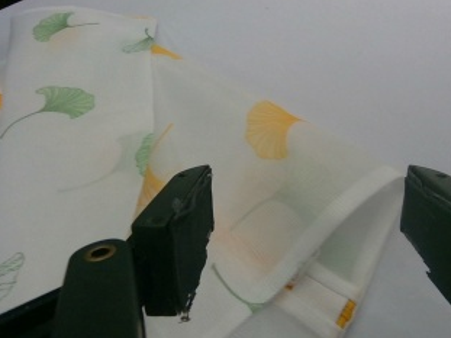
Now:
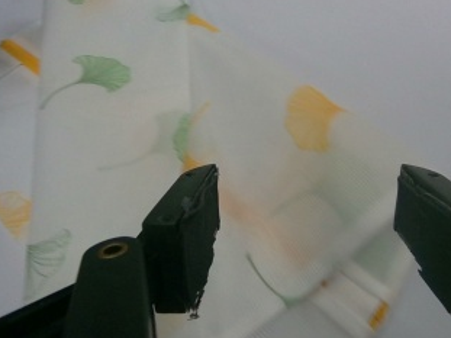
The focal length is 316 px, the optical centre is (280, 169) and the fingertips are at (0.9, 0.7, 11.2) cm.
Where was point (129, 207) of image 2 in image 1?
[89, 226]
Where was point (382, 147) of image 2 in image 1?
[341, 152]
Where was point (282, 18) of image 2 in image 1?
[242, 43]
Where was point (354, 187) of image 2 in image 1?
[315, 190]
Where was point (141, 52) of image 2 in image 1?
[105, 81]
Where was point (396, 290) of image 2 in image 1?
[363, 288]
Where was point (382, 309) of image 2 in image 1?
[351, 308]
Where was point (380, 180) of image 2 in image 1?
[340, 181]
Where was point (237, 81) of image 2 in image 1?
[199, 102]
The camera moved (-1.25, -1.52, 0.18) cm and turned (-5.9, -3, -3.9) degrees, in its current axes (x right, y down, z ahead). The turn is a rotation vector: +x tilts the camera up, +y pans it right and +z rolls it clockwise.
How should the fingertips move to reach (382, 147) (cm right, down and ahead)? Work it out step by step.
Same point in image 1: (341, 152)
Lens distortion: small
Corrected for the turn = (341, 152) rotated by (5.9, 3, 3.9) degrees = (361, 124)
Disparity in y = 124 − 147 = -23 px
Pixels from centre = 124 − 169 = -45 px
Depth = (focal length × move down − pixels from centre × move ahead) / disparity = (316 × (-1.52) − (-45) × 0.18) / (-23) = (-480.32 − (-8.1)) / (-23) = -472.22 / (-23) = 20.5 cm
Right of the camera = (x − centre x) × depth / focal length = (382 − 280) × 20.5 / 316 = 6.6 cm
Down from the camera = (y − centre y) × depth / focal length = (147 − 169) × 20.5 / 316 = -1.4 cm
Offset = (right, down, depth) − fingertips = (6.6, -1.4, 20.5) − (0.9, 0.7, 11.2) = (5.7, -2.1, 9.3) cm
Between the fingers? no
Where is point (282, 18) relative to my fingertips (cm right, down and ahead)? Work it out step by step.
Same point in image 1: (242, 43)
Lens distortion: small, but there's too little parallax to triangulate reliably
Depth ≈ 29.1 cm
Right of the camera = (x − centre x) × depth / focal length = (282 − 280) × 29.1 / 316 = 0.2 cm
Down from the camera = (y − centre y) × depth / focal length = (18 − 169) × 29.1 / 316 = -13.9 cm
Offset = (right, down, depth) − fingertips = (0.2, -13.9, 29.1) − (0.9, 0.7, 11.2) = (-0.7, -14.6, 17.9) cm
Between the fingers? no
